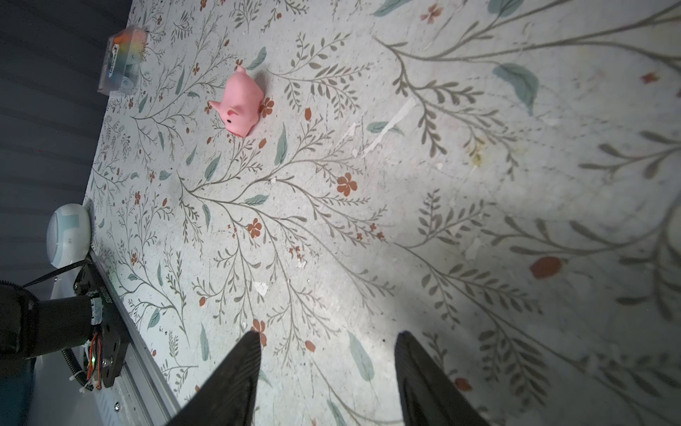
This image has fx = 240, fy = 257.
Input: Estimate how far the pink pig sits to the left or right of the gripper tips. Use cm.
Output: 6.6 cm left
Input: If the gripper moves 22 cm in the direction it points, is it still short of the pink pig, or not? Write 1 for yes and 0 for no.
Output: 0
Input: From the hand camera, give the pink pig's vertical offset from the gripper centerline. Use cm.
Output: 7.5 cm up
